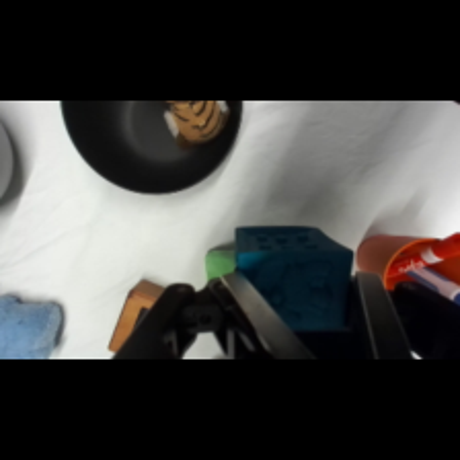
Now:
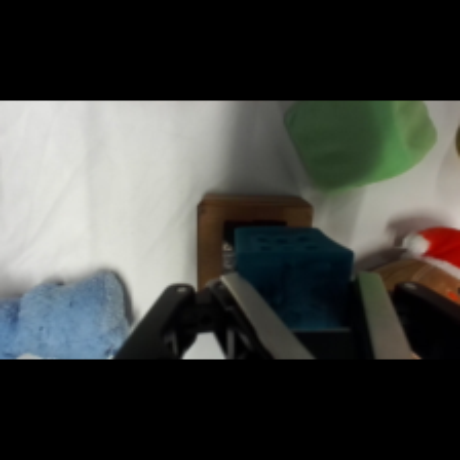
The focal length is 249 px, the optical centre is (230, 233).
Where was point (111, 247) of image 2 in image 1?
[66, 288]
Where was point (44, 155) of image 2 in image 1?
[48, 216]
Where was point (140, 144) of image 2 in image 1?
[113, 234]
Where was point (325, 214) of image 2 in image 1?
hidden
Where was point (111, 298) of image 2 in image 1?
[49, 326]
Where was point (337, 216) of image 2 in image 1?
hidden
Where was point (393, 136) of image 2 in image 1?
hidden
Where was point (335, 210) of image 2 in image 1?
hidden
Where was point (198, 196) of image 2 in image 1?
[137, 278]
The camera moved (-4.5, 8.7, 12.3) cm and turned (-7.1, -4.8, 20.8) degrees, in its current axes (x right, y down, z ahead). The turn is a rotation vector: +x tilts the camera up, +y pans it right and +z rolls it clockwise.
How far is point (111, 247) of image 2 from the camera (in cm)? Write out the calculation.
Match in image 1: (66, 288)
Lens distortion: small
Without the rotation = (66, 288) rotated by (7.1, 4.8, -20.8) degrees = (121, 302)
Shift in y = 302 - 247 = 55 px
Pixels from centre = 302 - 233 = 69 px
Depth = (focal length * move down - pixels from centre * move ahead) / shift = (249 * 8.7 - 69 * 12.3) / 55 = (2166.3 - 848.7) / 55 = 1317.6 / 55 = 24.0 cm
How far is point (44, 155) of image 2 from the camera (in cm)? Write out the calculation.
Match in image 1: (48, 216)
Lens distortion: small
Without the rotation = (48, 216) rotated by (7.1, 4.8, -20.8) degrees = (78, 246)
Shift in y = 246 - 155 = 91 px
Pixels from centre = 246 - 233 = 13 px
Depth = (focal length * move down - pixels from centre * move ahead) / shift = (249 * 8.7 - 13 * 12.3) / 91 = (2166.3 - 159.9) / 91 = 2006.4 / 91 = 22.0 cm
